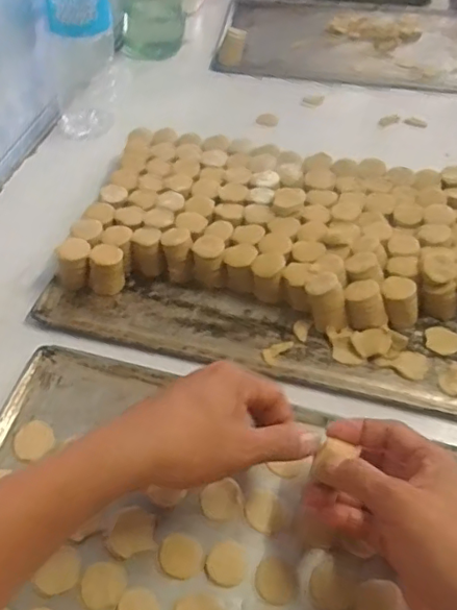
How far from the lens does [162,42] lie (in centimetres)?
97.0

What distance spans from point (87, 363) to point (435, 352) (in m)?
0.306

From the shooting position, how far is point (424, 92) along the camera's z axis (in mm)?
935

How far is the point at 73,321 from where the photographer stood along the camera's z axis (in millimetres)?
527

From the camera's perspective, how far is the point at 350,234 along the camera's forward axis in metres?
0.587

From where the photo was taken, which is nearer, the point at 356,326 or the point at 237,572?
the point at 237,572

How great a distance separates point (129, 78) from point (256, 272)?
1.938 ft

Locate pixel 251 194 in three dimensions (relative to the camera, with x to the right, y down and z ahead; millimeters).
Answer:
(23, -118, 628)

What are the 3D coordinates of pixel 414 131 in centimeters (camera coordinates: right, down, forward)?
(25.2, -23.7, 83.1)

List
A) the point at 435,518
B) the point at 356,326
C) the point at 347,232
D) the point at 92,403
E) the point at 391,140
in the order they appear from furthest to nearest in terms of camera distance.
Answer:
the point at 391,140, the point at 347,232, the point at 356,326, the point at 92,403, the point at 435,518

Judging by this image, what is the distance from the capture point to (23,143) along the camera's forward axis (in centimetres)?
73.2

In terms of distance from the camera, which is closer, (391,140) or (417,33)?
(391,140)

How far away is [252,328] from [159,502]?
0.190 meters

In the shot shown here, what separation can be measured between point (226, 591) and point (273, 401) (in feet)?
0.417

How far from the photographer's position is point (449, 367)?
1.725ft

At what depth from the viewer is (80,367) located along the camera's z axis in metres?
0.493

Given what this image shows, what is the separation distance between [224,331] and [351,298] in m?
0.118

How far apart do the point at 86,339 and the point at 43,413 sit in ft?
0.282

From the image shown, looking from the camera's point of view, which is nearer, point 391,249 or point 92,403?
point 92,403

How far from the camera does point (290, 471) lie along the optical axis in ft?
1.453

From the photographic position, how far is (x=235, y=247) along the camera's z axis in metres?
0.573

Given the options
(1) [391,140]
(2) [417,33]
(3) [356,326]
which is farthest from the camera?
(2) [417,33]

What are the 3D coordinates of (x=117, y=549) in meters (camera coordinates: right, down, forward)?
(-0.077, 0.168, 0.393)
